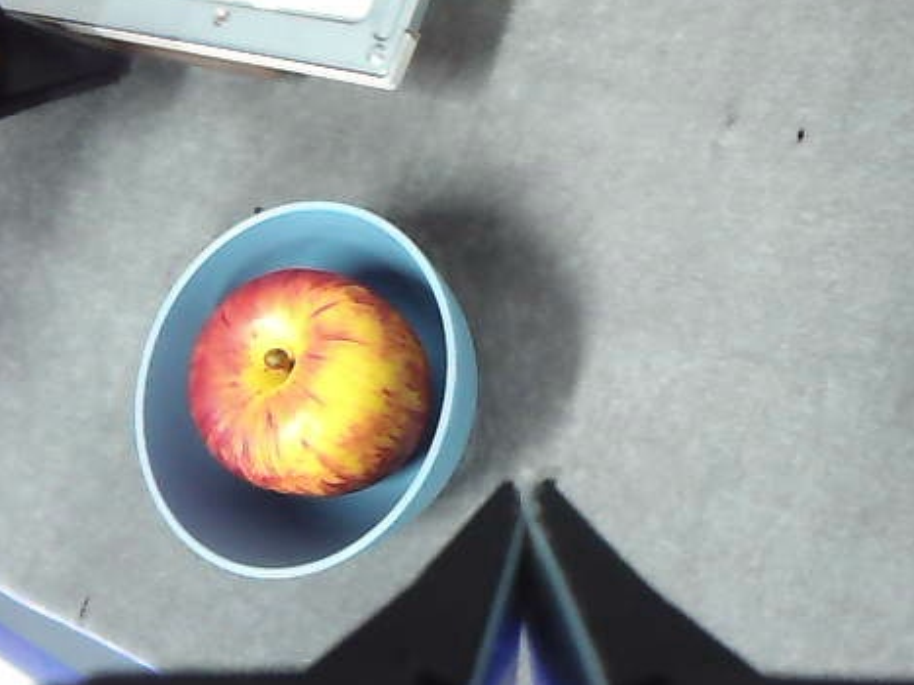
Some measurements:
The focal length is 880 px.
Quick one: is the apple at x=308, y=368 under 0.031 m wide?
no

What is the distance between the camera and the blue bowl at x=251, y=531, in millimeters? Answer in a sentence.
The camera sees the blue bowl at x=251, y=531 at a depth of 295 mm.

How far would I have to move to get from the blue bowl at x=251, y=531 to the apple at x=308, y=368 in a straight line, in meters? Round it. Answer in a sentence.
Taking depth into account, the blue bowl at x=251, y=531 and the apple at x=308, y=368 are 0.07 m apart.

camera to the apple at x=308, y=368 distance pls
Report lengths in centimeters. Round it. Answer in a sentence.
The apple at x=308, y=368 appears at a camera distance of 27 cm.

